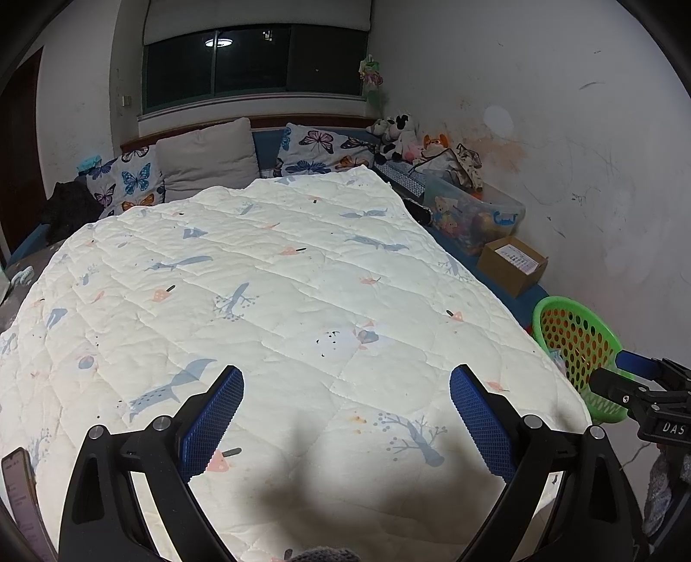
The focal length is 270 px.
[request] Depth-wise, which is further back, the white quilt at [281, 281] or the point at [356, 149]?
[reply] the point at [356, 149]
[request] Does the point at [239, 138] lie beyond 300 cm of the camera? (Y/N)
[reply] N
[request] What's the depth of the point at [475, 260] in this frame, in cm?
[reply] around 98.0 cm
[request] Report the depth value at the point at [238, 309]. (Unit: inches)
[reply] around 10.3 in
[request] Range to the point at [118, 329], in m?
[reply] around 0.218 m
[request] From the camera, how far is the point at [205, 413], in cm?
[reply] around 7.3 cm
